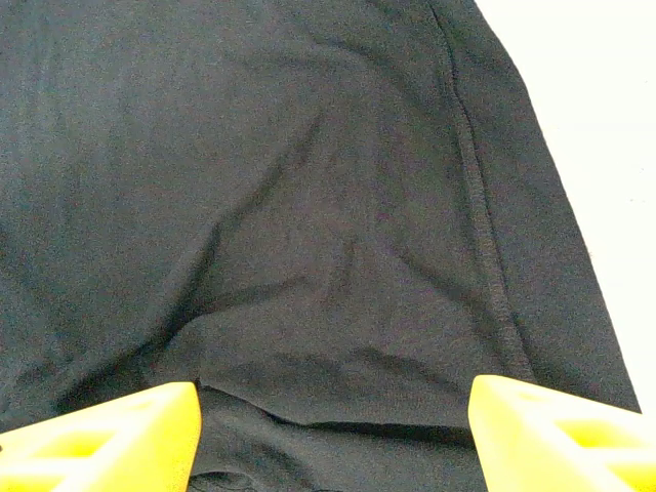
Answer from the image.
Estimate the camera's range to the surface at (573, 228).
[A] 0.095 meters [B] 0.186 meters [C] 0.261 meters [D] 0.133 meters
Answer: [B]
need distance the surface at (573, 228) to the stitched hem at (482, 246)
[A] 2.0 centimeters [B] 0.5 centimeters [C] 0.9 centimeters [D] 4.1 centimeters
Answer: [D]
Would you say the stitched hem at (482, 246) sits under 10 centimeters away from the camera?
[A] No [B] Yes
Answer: [A]
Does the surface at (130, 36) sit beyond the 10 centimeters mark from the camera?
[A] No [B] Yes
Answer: [B]
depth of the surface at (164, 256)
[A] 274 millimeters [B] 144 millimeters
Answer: [A]
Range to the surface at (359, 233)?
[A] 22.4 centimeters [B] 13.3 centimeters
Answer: [A]
